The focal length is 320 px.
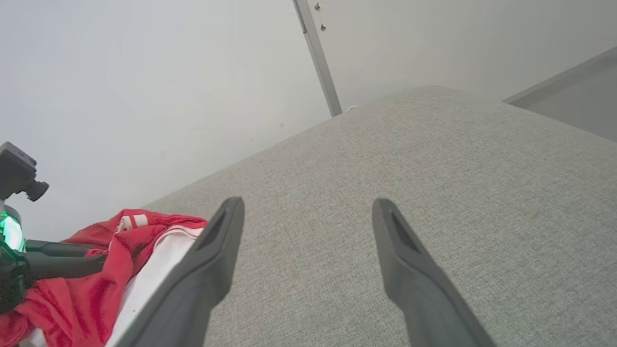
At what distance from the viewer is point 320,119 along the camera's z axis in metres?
0.651

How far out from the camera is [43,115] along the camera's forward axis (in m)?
0.497

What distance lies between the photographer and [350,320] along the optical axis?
8.32 inches

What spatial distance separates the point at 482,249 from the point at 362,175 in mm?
130

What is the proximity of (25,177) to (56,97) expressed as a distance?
33.4 centimetres

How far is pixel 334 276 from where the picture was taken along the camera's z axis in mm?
239

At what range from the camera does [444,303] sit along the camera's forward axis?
0.071m

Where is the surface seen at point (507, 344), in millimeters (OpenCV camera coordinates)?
(104, 90, 175)

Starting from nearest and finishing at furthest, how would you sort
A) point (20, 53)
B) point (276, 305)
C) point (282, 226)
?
point (276, 305) < point (282, 226) < point (20, 53)

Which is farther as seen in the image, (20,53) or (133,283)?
(20,53)

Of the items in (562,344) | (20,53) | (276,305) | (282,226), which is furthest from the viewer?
(20,53)

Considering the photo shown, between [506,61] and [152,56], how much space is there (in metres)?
0.786

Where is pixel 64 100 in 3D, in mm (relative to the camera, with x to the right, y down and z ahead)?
(-390, -115, 497)

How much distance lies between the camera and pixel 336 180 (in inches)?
13.00

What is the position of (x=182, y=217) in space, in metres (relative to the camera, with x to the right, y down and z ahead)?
(-0.121, 0.042, 0.314)

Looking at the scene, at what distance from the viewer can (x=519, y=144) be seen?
0.294m

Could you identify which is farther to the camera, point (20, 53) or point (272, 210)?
point (20, 53)

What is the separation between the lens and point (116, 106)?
52.6 cm

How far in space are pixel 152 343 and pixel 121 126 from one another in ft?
1.861

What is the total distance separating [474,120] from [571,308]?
21.5 centimetres

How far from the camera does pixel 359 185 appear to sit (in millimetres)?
312

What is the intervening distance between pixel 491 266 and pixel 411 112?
237mm
